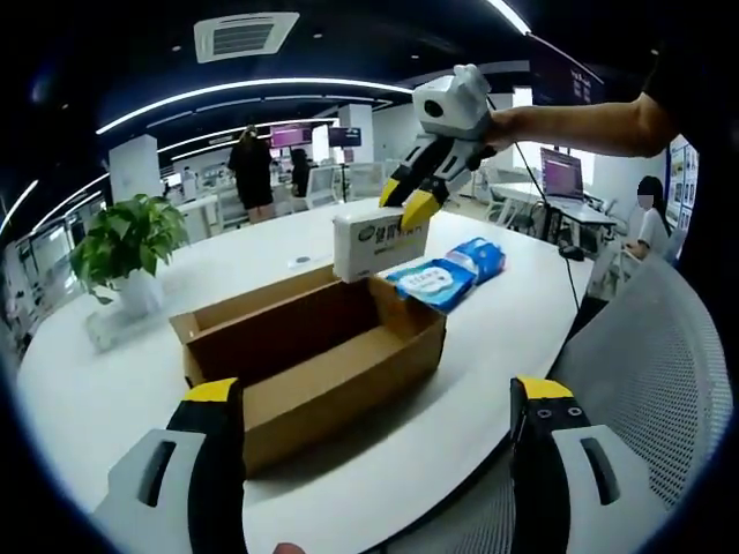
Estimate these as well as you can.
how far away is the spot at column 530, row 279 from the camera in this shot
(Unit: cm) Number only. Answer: 49.8
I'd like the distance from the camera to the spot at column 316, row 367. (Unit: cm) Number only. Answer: 31.4
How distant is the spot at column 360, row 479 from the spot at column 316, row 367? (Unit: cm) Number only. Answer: 16.9
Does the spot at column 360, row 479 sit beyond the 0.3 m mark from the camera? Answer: no
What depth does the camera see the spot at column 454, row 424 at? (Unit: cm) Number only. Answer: 23.0
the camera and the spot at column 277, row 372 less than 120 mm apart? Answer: no
